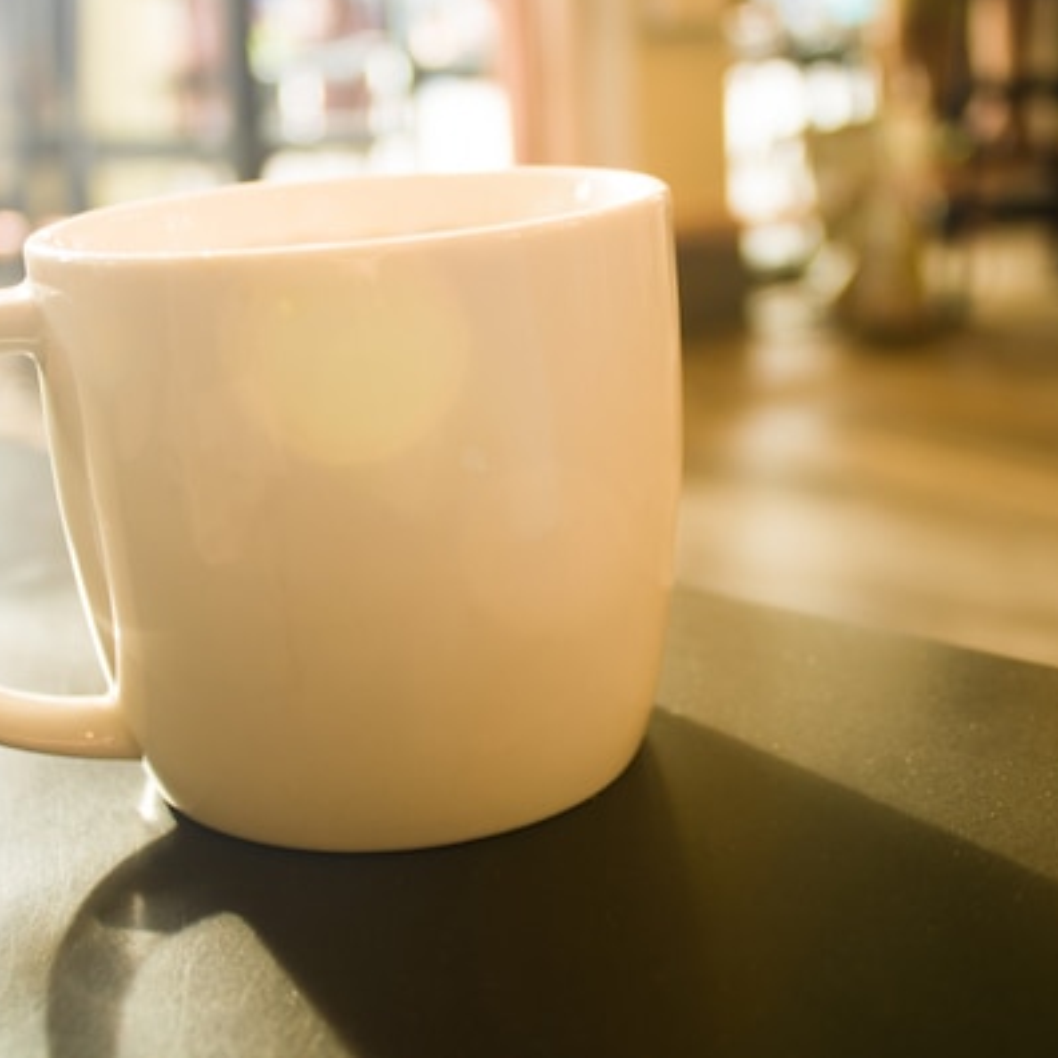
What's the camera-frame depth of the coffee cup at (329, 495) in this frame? 30.7 centimetres.
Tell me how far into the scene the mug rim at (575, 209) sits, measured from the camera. That's 36.2 centimetres.
